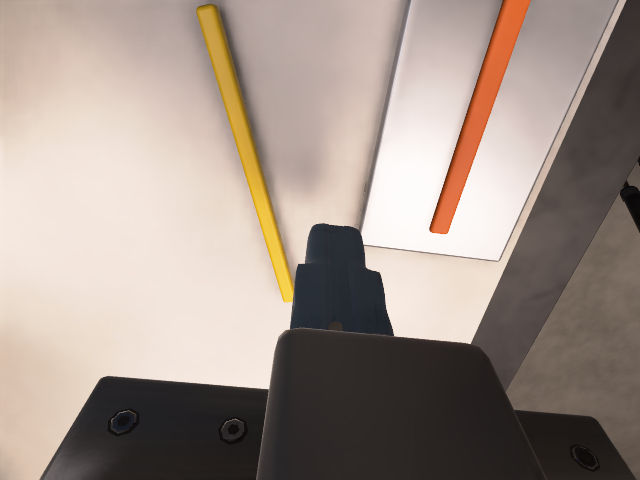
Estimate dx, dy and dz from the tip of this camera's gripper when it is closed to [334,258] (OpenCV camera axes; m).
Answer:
(0.000, 0.001, -0.028)

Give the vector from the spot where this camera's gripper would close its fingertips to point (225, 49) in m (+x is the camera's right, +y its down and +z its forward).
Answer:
(-0.043, -0.083, -0.003)

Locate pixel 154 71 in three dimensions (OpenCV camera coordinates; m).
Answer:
(-0.072, -0.073, 0.166)

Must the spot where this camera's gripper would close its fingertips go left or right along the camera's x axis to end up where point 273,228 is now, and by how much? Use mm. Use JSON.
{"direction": "left", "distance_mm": 29}

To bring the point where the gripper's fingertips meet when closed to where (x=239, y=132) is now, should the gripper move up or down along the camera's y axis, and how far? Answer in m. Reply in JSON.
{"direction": "up", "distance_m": 0.054}

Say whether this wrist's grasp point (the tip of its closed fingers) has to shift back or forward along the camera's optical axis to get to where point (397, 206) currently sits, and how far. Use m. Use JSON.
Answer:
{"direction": "forward", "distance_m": 0.033}

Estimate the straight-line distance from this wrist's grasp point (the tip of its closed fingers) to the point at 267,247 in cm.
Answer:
5.6

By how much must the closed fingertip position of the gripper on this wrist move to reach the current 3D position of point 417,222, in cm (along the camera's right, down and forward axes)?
(4.5, -1.5, 3.8)

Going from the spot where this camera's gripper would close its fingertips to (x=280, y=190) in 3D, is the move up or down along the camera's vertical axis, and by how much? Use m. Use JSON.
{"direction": "up", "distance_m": 0.031}

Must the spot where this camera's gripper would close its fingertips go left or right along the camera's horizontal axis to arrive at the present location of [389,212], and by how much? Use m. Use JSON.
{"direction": "right", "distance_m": 0.030}

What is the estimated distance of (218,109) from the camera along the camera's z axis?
174 millimetres

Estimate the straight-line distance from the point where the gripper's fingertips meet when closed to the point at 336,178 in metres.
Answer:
0.049

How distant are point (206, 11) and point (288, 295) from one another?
0.142 metres

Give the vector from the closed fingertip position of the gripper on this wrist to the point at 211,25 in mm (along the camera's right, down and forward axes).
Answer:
(-47, -89, -9)

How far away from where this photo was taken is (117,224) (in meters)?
0.205

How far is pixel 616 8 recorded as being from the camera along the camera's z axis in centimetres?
15.2

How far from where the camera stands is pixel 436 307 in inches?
9.16

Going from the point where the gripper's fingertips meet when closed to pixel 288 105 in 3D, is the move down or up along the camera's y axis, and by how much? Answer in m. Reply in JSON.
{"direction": "up", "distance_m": 0.066}
